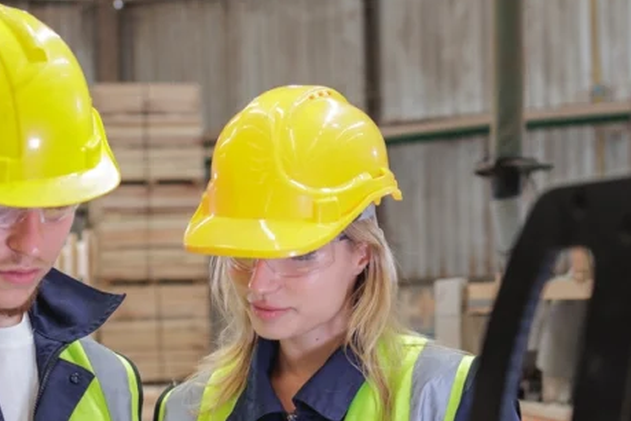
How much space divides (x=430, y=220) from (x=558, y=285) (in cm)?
498

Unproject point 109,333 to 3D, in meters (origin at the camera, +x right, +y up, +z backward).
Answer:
(-1.57, -0.93, -7.90)

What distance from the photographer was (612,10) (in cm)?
1054

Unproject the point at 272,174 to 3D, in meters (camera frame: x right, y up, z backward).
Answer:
(-0.08, 0.07, -2.03)

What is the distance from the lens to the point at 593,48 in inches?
413

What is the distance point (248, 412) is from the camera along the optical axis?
1944 millimetres

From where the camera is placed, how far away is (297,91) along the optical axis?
7.11 ft

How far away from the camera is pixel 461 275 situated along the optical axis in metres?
10.8

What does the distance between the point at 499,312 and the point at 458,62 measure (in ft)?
33.7

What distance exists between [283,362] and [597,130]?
8837mm

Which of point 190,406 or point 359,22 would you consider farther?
point 359,22

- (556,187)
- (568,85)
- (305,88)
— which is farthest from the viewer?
(568,85)

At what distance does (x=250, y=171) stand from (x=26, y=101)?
52 centimetres

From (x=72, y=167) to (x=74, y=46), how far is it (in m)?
10.6

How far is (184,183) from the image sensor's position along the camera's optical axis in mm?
8079

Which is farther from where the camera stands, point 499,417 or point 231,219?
point 231,219

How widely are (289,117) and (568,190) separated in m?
1.27

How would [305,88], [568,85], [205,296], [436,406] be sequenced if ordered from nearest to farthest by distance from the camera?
[436,406]
[305,88]
[205,296]
[568,85]

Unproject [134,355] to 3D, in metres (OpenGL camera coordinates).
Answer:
(-1.37, -1.10, -7.85)

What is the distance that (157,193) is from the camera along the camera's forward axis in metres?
7.97

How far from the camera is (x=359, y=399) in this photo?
1915 millimetres

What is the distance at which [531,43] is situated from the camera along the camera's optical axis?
35.2ft
